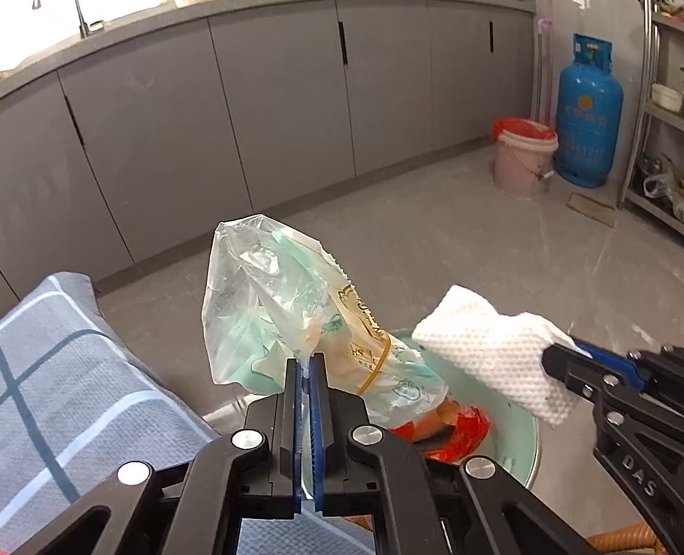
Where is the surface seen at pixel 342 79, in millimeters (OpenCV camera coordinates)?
(17, -641, 1063)

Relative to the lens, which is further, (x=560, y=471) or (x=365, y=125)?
(x=365, y=125)

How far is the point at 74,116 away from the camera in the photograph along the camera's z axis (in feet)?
2.243

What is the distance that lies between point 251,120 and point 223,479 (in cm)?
108.1

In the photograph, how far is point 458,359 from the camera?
19.3cm

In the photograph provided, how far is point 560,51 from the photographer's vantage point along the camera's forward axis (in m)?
1.276

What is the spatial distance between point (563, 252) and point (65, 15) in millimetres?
1937

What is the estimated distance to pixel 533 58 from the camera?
4.888 feet

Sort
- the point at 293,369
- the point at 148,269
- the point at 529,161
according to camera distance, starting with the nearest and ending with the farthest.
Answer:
the point at 293,369 < the point at 148,269 < the point at 529,161

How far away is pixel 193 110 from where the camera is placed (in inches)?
34.38

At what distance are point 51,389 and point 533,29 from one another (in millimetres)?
2189

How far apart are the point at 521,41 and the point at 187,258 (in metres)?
1.830

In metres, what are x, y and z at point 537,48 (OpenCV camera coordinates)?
(1.047, -1.154, 1.405)

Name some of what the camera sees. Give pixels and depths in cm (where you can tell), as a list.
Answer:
- pale green basin [519,449]: 28.6 cm
- clear plastic bag [271,306]
- checked tablecloth [24,408]: 19.2 cm

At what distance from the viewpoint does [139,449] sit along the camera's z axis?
180mm

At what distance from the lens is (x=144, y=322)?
3.092ft

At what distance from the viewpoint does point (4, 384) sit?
205 millimetres

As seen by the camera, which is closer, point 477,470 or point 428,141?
point 477,470
